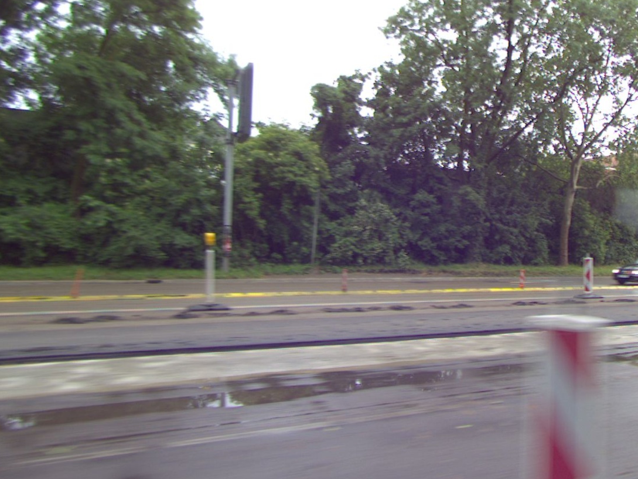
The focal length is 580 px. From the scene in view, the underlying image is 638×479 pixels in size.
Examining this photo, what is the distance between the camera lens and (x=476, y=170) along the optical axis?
95.0 feet

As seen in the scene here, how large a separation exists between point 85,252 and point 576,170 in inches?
1223

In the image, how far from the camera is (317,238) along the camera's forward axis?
2691cm

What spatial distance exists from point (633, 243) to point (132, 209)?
29.7 metres

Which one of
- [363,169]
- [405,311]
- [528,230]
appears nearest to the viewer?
[405,311]

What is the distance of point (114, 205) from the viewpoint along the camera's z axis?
22.9 metres

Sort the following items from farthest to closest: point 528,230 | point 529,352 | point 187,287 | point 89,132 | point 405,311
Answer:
point 528,230
point 89,132
point 187,287
point 405,311
point 529,352

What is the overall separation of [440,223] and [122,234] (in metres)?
14.2

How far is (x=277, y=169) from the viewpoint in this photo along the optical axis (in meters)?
24.9

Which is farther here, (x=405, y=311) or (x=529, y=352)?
(x=405, y=311)

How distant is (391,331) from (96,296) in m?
8.05

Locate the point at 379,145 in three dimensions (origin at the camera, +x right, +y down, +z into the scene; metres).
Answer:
(3.18, -4.69, 29.90)

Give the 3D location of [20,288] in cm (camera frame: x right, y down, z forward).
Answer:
(-758, 124, 1638)

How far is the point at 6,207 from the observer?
75.0ft

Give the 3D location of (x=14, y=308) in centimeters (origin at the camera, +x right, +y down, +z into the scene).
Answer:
(-573, 128, 1215)

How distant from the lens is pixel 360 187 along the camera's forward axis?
93.0 ft

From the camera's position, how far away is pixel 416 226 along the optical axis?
28332 mm

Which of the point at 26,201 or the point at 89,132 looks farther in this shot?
the point at 89,132

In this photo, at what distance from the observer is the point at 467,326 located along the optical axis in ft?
33.8

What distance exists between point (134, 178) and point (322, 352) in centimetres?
1759

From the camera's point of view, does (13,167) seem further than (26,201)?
Yes

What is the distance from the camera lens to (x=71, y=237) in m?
22.3

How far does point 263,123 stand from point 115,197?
6.97m
